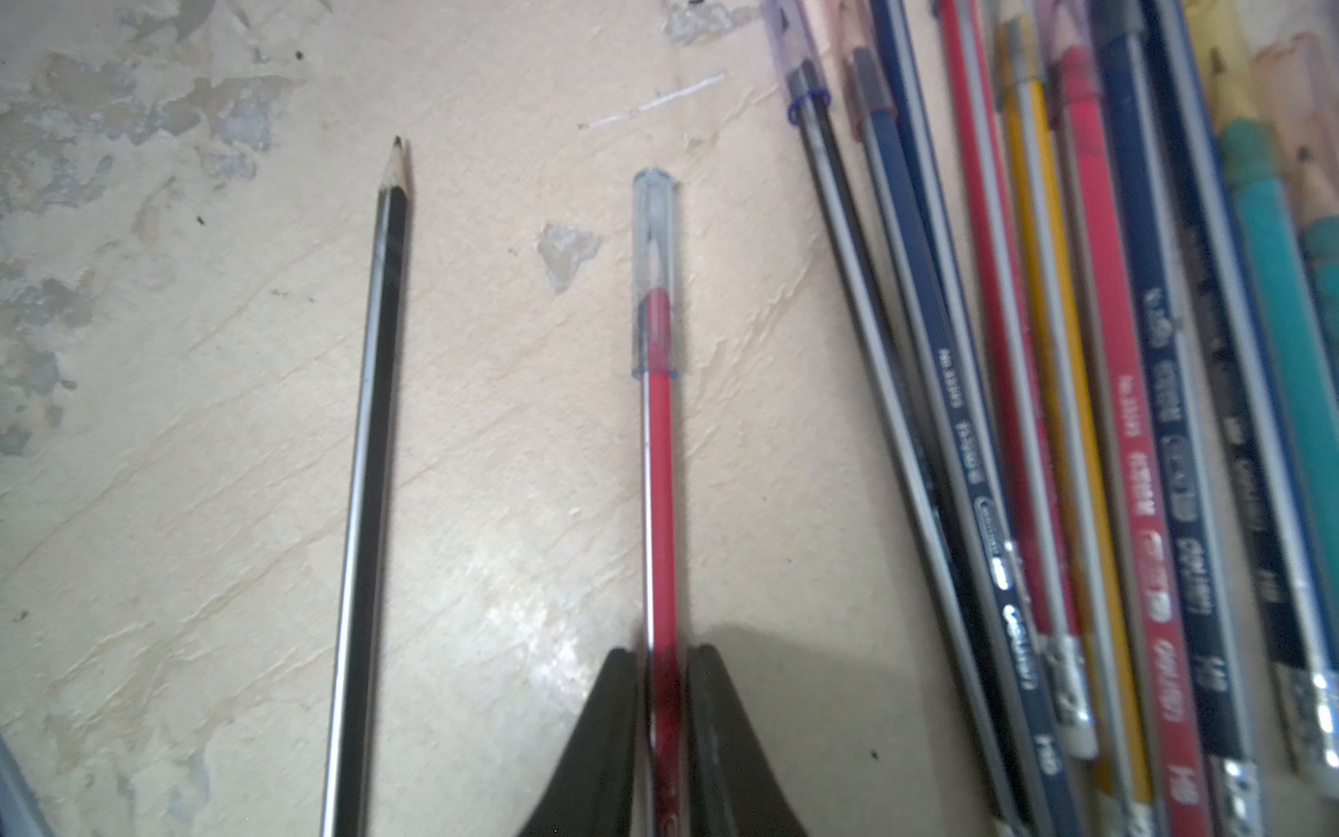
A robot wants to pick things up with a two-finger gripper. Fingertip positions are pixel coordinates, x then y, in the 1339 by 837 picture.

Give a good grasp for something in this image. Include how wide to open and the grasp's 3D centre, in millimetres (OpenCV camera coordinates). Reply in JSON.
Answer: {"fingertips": [[336, 365], [438, 361]], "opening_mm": 28, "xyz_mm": [-69, -12, 119]}

